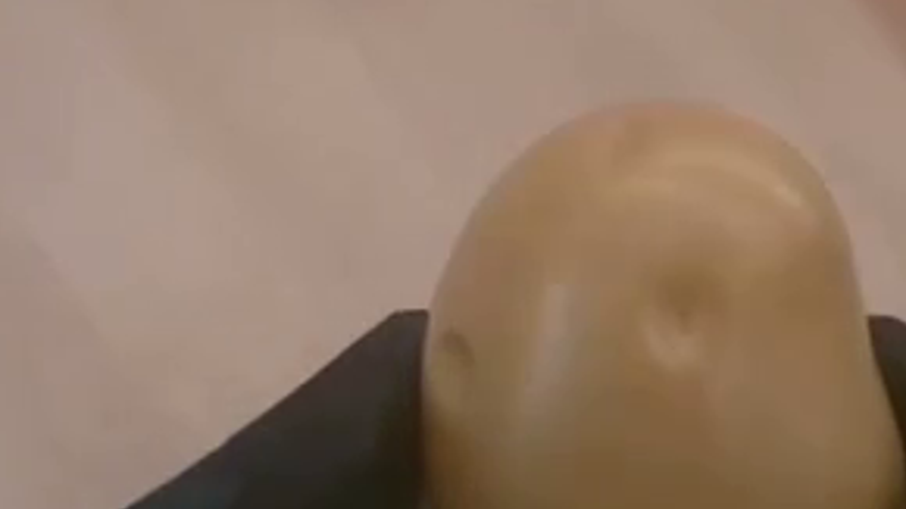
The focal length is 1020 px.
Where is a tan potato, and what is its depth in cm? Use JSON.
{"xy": [670, 479], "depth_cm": 7.8}
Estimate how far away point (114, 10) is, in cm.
26.7
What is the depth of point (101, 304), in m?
0.25
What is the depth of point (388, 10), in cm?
28.5
